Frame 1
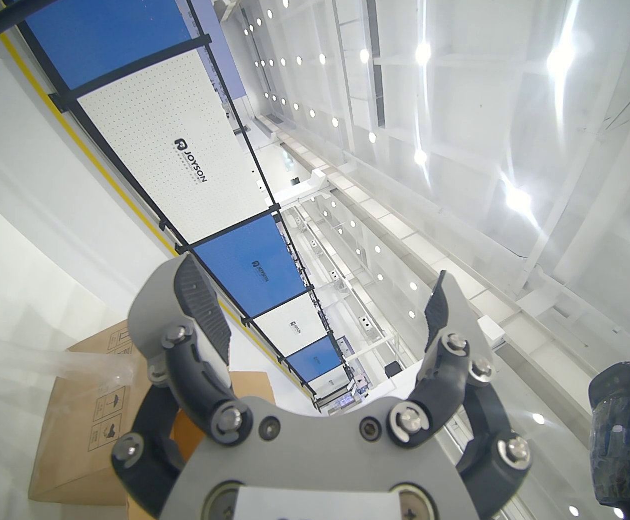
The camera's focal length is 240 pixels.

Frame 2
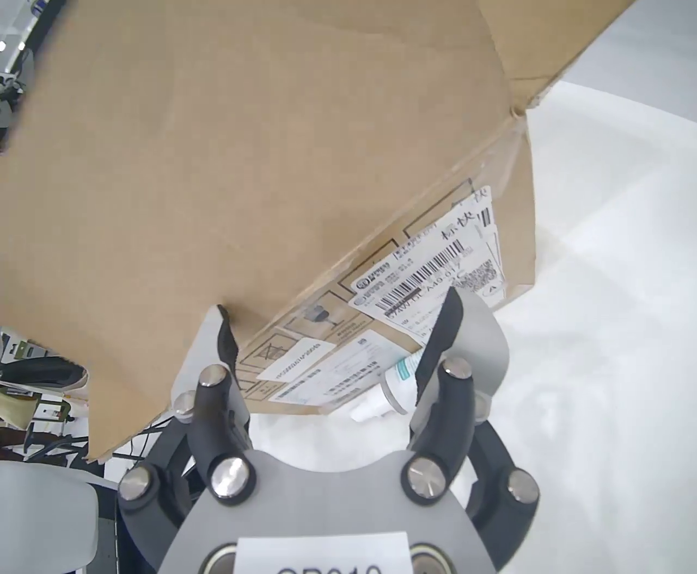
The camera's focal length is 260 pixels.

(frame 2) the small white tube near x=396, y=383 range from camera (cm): 22
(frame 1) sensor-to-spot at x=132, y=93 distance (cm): 163
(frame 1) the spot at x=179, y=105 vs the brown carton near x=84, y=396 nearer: brown carton near x=84, y=396
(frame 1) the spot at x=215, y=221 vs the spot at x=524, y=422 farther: spot at x=524, y=422
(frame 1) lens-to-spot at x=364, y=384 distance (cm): 645
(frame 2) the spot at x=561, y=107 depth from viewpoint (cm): 24
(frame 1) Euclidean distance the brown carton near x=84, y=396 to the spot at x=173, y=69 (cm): 216
